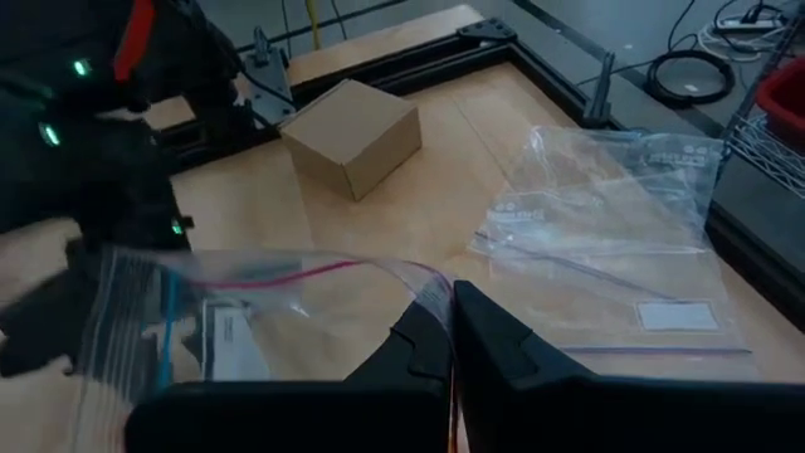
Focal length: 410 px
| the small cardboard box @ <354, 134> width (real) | 12.4 cm. |
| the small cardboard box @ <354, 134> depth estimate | 39.8 cm. |
